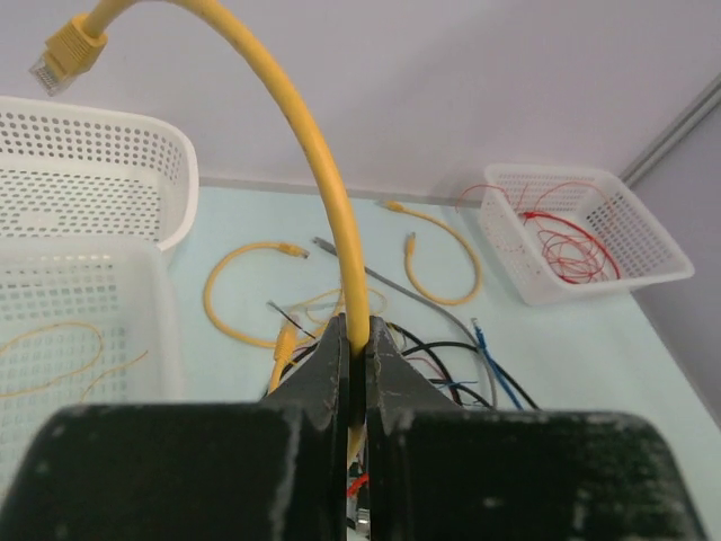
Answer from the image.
Depth reading at the spot at x=566, y=454?
(A) 18mm
(B) 58mm
(C) 32mm
(D) 104mm
(C)
For the spot at x=78, y=296 and the spot at x=55, y=108, which is farther from the camera?
(A) the spot at x=78, y=296
(B) the spot at x=55, y=108
(B)
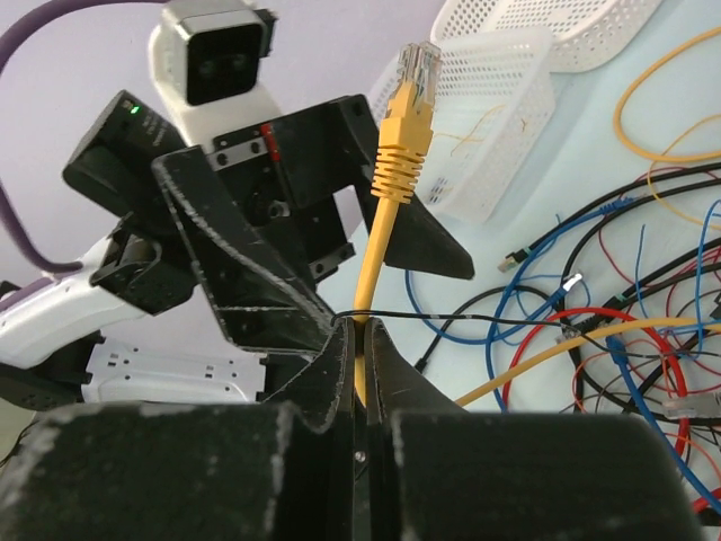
Depth reading at the spot at x=183, y=328?
(A) 1282mm
(B) 816mm
(C) 2015mm
(B)
For the spot at x=180, y=104 and the spot at x=501, y=214, which is farther from the camera?
(A) the spot at x=180, y=104
(B) the spot at x=501, y=214
(B)
